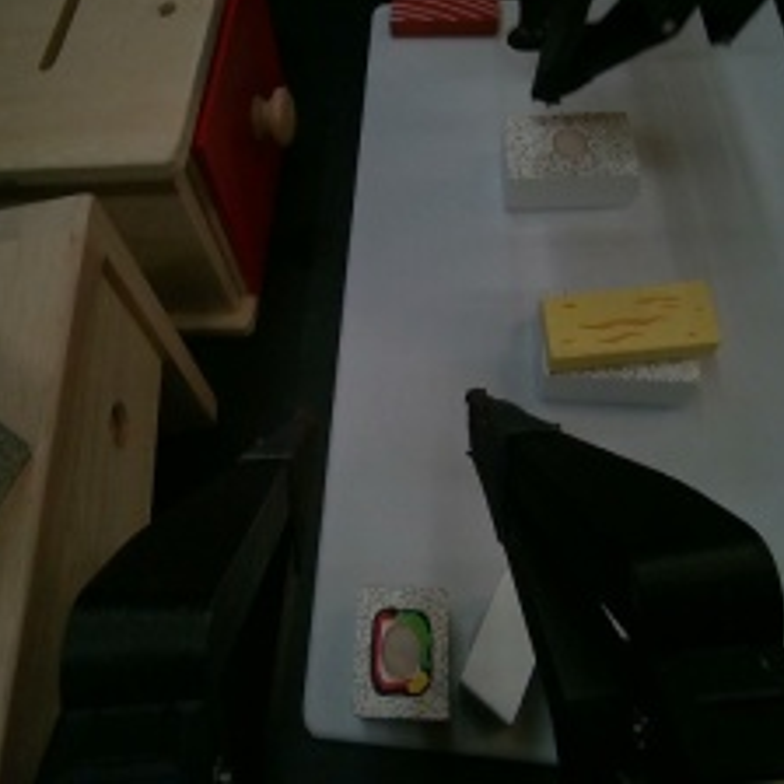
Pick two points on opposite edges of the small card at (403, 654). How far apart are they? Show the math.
Real span ≈ 3.5 cm
Opposite edges: (355, 654), (446, 654)
Span in pixels = 446 - 355 = 91 px
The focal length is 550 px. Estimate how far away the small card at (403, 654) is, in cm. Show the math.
Distance = focal length × real span / span in pixels = 550 × 3.5 / 91 = 21.2 cm
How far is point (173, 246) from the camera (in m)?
0.268
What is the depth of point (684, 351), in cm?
23.7
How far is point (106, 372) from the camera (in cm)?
19.6
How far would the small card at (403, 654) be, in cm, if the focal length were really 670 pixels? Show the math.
Distance = focal length × real span / span in pixels = 670 × 3.5 / 91 = 25.8 cm
